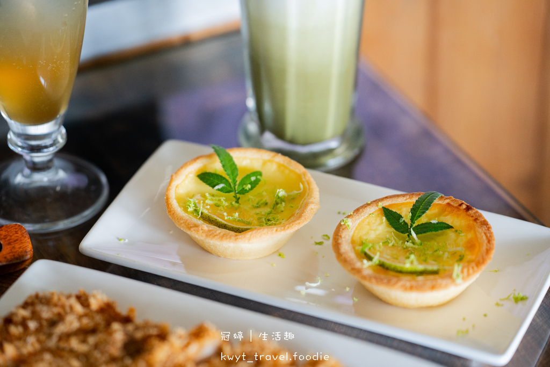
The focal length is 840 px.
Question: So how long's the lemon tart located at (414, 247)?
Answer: ~8.0 cm

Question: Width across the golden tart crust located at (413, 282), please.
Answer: ~7.5 cm

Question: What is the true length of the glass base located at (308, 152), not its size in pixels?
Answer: ~7.8 cm

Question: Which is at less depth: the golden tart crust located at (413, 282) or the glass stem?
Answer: The golden tart crust

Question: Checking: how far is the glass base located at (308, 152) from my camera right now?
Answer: ~53.0 cm

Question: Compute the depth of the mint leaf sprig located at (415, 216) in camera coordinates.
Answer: ~42.6 cm

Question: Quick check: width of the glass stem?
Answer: ~3.3 cm

